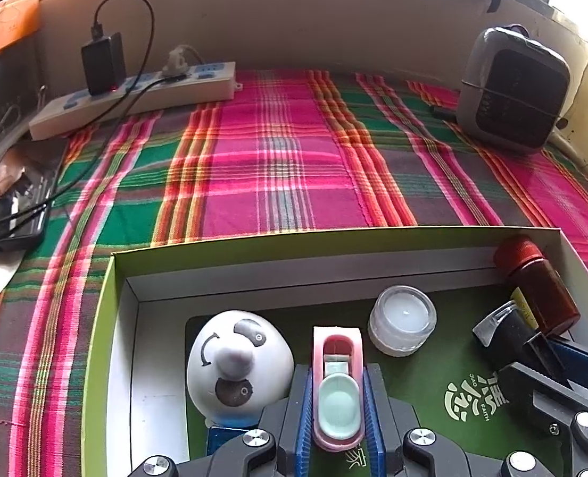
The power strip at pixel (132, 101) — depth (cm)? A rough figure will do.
27cm from the camera.

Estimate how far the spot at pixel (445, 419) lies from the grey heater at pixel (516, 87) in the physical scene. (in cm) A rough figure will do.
That's roughly 32cm.

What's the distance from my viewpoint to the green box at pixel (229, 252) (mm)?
Maybe 134mm.

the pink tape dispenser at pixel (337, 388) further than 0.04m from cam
Yes

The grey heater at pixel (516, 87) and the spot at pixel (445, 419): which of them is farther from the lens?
The farther one is the grey heater at pixel (516, 87).

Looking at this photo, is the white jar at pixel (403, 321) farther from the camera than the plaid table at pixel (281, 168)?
No

